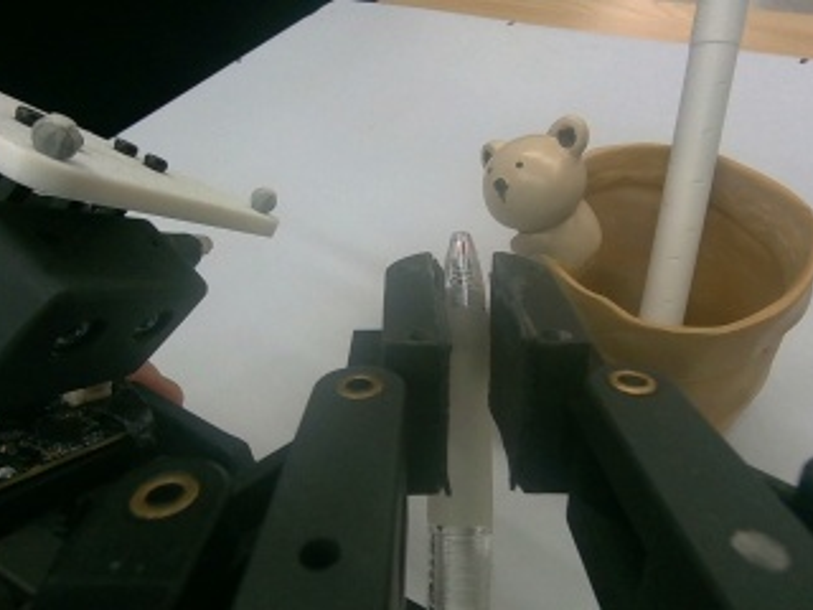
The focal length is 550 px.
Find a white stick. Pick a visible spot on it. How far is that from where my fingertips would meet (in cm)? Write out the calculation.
Where the fingertips would meet: at (467, 337), depth ~ 11.2 cm
White stick: at (702, 120), depth ~ 15.0 cm
Ahead = object depth - fingertip depth = 15.0 - 11.2 = 3.8 cm
Right of the fingertips ~ 6.7 cm
Down from the fingertips ~ -5.7 cm
Distance = sqrt(ahead**2 + right**2 + down**2) = sqrt(3.8**2 + 6.7**2 + (-5.7)**2) = 9.6 cm
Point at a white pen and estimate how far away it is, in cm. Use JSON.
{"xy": [458, 512], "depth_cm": 7.8}
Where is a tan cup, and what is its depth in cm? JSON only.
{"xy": [765, 235], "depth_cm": 15.4}
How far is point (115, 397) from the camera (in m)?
0.12
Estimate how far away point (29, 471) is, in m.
0.09
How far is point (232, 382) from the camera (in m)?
0.24
